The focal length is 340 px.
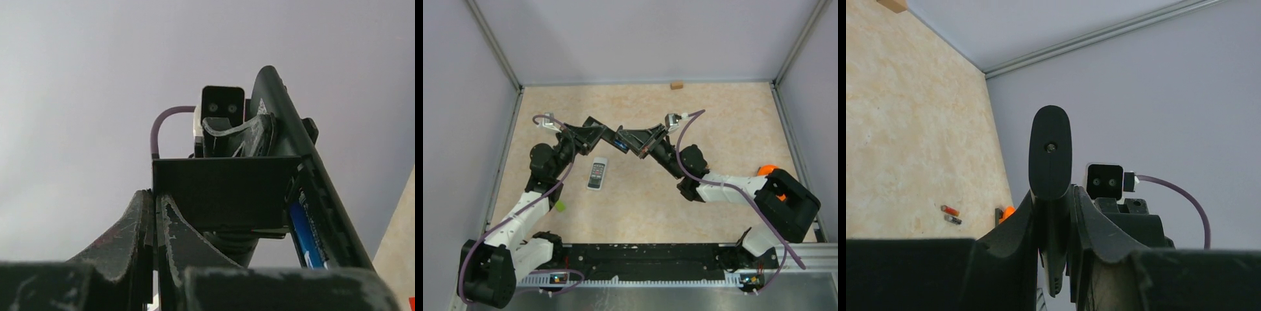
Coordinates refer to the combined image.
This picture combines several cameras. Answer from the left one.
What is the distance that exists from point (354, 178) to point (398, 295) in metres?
0.213

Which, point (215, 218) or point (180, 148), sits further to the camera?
point (180, 148)

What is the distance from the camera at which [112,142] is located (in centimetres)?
68.8

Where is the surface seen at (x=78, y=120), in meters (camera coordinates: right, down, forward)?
(-0.273, -0.075, 0.687)

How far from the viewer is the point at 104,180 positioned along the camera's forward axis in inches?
27.63

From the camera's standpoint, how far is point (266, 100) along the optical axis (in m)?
0.205

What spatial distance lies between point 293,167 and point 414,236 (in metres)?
0.475

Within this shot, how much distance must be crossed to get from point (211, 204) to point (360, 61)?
58.3 centimetres

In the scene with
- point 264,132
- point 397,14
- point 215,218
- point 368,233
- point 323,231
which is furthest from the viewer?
point 368,233

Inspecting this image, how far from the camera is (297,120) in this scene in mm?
176

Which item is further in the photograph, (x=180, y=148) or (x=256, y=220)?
(x=180, y=148)

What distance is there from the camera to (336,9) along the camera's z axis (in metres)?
0.625

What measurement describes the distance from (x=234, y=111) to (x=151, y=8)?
0.431 metres

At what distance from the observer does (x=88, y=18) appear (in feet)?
2.149

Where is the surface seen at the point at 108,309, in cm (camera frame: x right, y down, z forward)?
(-1.4, 2.2, 4.6)

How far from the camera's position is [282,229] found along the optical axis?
6.97 inches

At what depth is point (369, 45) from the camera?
629 millimetres
